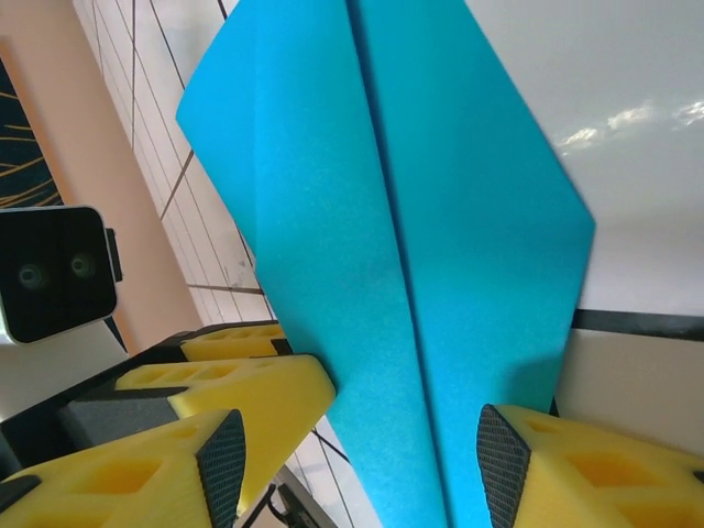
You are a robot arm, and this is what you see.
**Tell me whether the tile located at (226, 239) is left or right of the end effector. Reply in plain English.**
It's left for the tile located at (226, 239).

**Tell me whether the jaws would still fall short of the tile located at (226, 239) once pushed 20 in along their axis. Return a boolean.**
false

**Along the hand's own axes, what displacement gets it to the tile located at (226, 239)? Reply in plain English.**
Shift 3.5 in left, 1.7 in down and 8.2 in forward.

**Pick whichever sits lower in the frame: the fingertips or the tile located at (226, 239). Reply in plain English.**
In the frame, the fingertips appear lower than the tile located at (226, 239).

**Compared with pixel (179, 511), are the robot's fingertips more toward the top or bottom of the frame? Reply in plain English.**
The robot's fingertips are nearer the top of the frame than pixel (179, 511).

